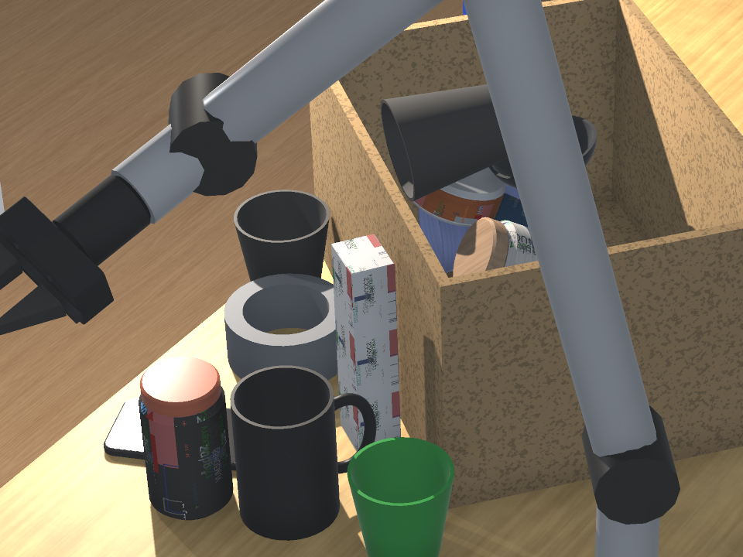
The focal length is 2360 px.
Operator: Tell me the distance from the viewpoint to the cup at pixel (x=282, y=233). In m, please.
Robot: 2.2 m.
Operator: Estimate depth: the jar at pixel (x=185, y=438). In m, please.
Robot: 1.9 m.
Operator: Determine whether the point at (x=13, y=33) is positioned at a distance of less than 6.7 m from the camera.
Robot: Yep.
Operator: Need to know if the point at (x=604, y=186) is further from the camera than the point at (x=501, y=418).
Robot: Yep.
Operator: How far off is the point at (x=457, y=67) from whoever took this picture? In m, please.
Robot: 2.1 m.
